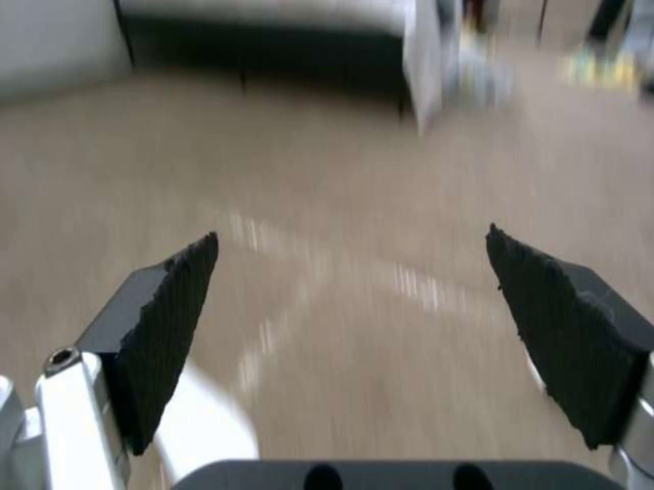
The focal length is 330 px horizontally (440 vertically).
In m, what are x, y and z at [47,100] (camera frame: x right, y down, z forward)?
(-1.267, -0.479, 1.486)

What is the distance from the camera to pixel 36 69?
6.016ft

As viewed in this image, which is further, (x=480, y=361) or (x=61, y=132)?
(x=61, y=132)

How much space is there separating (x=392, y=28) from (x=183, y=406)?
147.8 cm

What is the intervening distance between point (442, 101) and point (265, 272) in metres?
1.276

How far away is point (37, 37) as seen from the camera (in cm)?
186.7

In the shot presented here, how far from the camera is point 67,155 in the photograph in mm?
1111

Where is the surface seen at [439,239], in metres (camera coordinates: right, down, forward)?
(0.281, -0.005, 0.843)

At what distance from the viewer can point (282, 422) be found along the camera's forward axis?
0.501m

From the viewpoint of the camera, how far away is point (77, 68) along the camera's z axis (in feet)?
6.180

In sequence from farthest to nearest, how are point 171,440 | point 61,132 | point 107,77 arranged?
1. point 107,77
2. point 61,132
3. point 171,440

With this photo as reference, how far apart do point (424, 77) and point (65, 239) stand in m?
1.407

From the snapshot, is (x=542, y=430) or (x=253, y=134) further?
(x=253, y=134)

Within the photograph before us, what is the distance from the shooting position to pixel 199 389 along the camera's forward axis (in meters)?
0.515

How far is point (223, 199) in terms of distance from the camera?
3.109 ft

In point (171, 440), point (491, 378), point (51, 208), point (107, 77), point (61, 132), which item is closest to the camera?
point (171, 440)

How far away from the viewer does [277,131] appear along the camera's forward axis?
131.1 cm

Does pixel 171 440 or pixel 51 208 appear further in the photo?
pixel 51 208

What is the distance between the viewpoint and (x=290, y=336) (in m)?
0.616

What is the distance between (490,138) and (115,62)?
211.9 centimetres

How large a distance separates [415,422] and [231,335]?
34.0 cm

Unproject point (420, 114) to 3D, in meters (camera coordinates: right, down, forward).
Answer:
(0.410, -0.429, 1.486)

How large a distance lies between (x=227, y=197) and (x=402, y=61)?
3.446 ft
